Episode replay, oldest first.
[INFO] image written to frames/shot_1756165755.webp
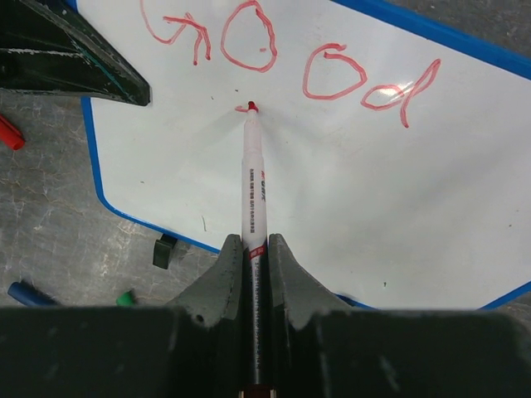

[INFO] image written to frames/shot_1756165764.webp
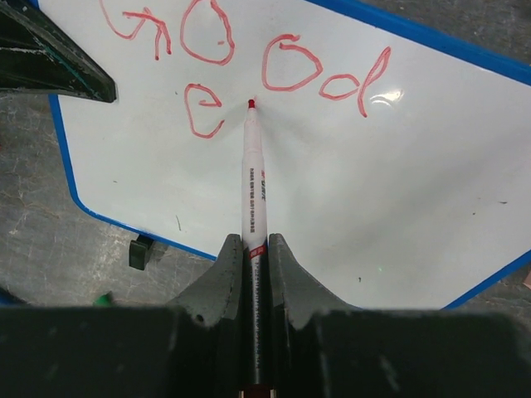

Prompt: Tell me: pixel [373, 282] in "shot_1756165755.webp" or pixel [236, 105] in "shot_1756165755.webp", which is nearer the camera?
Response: pixel [236, 105] in "shot_1756165755.webp"

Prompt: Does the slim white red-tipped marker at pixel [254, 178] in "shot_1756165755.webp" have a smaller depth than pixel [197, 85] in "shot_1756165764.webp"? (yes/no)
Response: yes

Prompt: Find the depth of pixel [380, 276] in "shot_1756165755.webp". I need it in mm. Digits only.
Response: 256

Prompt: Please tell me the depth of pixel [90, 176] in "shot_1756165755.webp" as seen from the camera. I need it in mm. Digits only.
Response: 307

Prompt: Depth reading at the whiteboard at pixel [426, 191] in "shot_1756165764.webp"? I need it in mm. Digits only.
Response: 192

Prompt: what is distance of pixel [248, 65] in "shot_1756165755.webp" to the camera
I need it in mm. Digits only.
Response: 167

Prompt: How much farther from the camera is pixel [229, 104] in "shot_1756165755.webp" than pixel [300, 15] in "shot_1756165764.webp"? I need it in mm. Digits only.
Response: 39

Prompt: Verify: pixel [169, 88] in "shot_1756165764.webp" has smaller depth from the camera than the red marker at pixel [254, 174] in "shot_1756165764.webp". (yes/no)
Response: no

